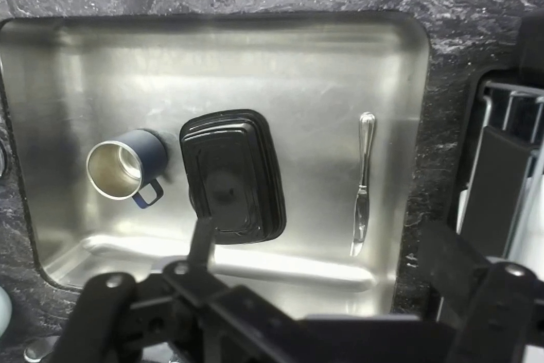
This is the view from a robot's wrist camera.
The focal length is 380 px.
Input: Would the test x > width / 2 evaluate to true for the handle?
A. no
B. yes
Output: A
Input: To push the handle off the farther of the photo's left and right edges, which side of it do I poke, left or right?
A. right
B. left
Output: B
